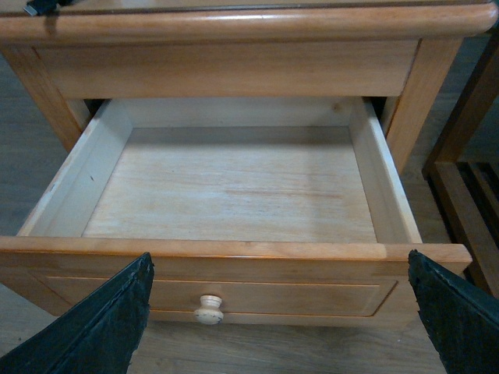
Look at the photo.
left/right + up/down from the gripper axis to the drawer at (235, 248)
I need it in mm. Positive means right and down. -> -19, 74
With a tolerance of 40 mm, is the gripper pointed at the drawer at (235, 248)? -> no
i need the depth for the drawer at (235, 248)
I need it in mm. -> 216
